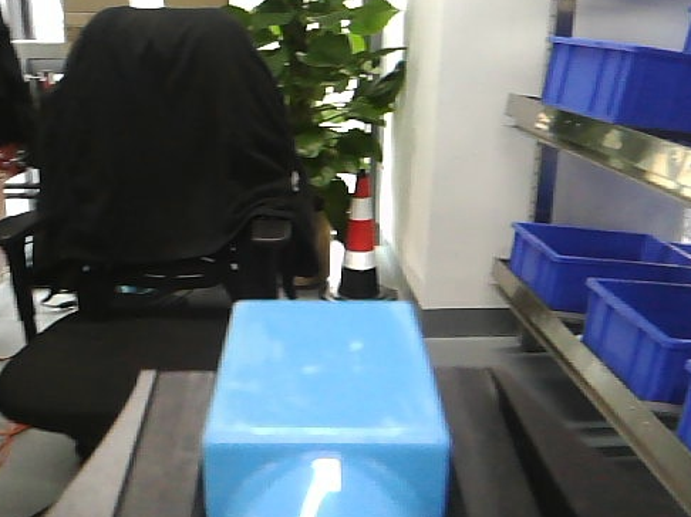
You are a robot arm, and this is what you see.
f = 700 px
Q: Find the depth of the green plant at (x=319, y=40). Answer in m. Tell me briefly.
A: Depth: 2.38 m.
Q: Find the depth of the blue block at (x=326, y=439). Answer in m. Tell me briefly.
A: Depth: 0.08 m.
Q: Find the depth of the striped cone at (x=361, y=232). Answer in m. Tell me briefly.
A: Depth: 2.69 m.
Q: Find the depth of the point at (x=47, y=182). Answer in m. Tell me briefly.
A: Depth: 1.58 m.
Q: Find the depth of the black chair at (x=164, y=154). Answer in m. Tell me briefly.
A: Depth: 1.61 m.
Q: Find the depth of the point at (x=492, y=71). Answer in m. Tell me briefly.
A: Depth: 2.20 m.
